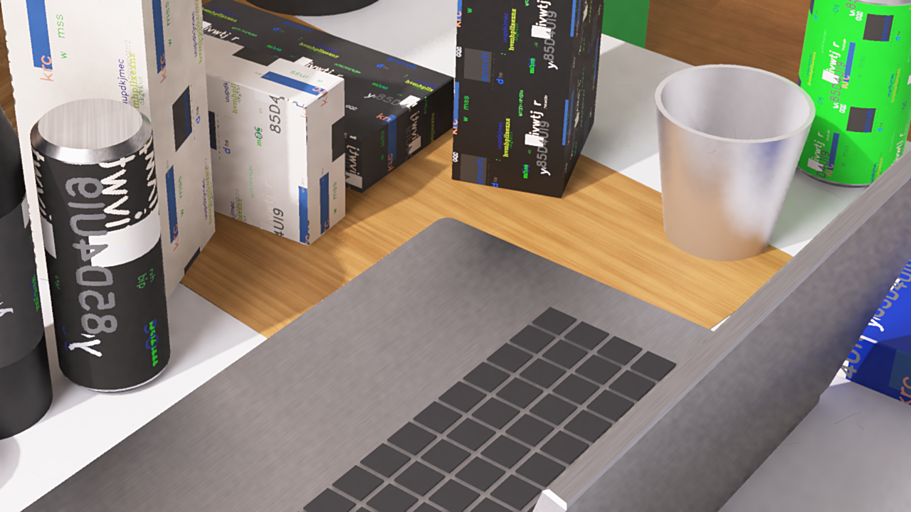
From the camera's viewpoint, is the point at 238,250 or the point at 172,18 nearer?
the point at 172,18

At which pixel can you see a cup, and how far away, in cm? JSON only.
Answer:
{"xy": [725, 175], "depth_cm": 87.8}

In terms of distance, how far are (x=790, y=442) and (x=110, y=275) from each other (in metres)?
0.321

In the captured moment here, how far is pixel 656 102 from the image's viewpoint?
89.4 centimetres

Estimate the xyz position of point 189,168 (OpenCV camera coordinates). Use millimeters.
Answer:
(-135, -45, 873)

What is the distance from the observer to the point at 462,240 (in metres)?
0.906

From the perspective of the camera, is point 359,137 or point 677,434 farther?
point 359,137

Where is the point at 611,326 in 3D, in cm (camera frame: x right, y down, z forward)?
(7.7, 3.5, 84.8)

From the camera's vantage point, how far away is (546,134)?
944 mm

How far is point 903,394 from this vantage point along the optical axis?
0.822 metres

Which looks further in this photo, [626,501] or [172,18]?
[172,18]

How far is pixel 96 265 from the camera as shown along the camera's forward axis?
76.7 cm

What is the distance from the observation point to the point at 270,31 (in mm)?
1047

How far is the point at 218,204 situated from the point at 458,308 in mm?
165

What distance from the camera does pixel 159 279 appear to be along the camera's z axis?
796 millimetres

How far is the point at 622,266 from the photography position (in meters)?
0.912

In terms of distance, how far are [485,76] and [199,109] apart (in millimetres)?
161

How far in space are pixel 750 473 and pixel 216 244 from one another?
316mm
